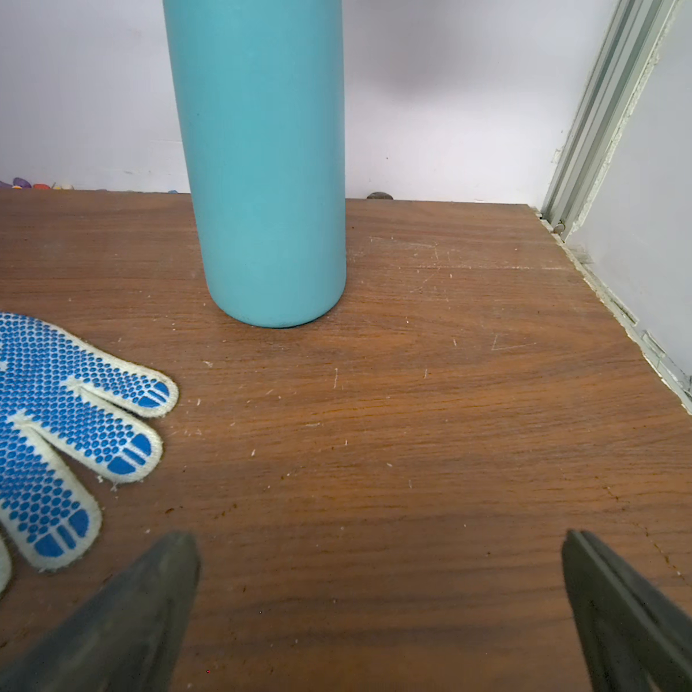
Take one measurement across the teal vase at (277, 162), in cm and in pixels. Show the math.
True span: about 8.9 cm
Opposite edges: (186, 164), (344, 161)
Span in the image = sqrt((344 - 186)^2 + (164 - 161)^2) = 158 px
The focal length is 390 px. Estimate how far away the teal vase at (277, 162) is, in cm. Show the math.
Distance = focal length * true span / span in the image = 390 * 8.9 / 158 = 22.0 cm
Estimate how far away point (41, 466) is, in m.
0.183
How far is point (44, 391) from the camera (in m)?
0.209
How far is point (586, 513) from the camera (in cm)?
19.8
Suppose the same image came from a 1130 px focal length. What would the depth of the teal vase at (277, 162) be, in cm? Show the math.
Distance = focal length * true span / span in the image = 1130 * 8.9 / 158 = 63.7 cm
